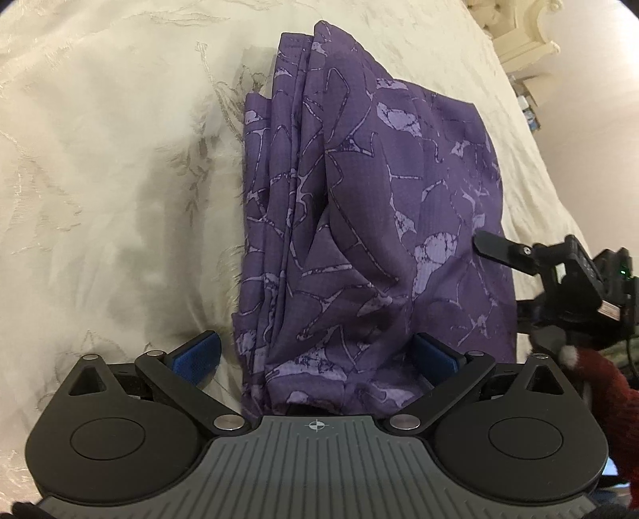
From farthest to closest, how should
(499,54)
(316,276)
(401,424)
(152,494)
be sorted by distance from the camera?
(499,54), (316,276), (401,424), (152,494)

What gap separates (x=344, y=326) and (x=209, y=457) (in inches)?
3.07

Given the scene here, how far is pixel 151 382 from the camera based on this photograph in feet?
0.240

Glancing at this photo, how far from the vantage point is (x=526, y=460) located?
0.042 metres

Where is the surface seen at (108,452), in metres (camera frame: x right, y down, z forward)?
(-0.046, 0.039, 0.042)

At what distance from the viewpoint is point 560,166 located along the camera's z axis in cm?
135.7

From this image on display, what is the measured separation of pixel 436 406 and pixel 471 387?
0.016 m

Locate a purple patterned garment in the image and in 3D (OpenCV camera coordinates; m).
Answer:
(359, 223), at (0.015, -0.019, 0.116)

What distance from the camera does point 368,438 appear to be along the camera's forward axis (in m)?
0.058

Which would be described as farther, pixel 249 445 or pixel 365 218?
pixel 365 218

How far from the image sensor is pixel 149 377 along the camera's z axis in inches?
2.91

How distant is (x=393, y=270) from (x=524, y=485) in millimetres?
95

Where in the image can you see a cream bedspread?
(112, 179)

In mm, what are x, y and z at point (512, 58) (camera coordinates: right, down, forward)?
(1076, -1198, 1065)

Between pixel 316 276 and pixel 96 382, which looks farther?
pixel 316 276

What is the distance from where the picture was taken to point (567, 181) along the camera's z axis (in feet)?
4.392

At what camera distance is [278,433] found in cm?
5.9

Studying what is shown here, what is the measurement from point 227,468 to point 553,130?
2.156 metres

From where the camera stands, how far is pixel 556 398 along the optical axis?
0.058 meters
